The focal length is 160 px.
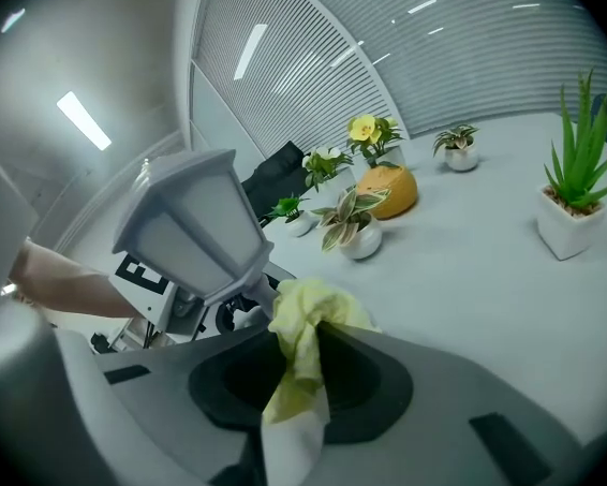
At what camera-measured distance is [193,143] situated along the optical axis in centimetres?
240.0

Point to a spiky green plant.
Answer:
(572, 183)

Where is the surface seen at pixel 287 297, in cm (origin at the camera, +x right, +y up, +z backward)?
(-1.0, -3.4, -9.8)

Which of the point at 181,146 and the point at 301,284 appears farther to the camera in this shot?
the point at 181,146

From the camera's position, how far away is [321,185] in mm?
376

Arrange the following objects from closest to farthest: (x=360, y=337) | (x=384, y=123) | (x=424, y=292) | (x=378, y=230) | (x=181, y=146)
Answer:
(x=360, y=337)
(x=424, y=292)
(x=378, y=230)
(x=384, y=123)
(x=181, y=146)

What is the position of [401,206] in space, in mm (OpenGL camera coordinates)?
(143, 53, -212)

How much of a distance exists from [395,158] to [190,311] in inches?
16.22

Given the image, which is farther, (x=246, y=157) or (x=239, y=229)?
(x=246, y=157)

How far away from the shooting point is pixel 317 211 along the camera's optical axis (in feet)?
0.664

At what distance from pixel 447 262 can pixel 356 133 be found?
11.08 inches

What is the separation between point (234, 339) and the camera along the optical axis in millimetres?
71

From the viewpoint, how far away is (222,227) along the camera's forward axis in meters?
0.067

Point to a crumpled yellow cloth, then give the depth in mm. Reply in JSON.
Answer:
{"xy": [306, 318], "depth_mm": 95}

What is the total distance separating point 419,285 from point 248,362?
15.1 cm

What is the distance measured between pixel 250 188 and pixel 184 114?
1879 millimetres

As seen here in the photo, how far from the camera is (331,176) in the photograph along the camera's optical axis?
0.369 metres

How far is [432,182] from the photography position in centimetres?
23.1

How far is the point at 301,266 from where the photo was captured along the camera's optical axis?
27.3 cm
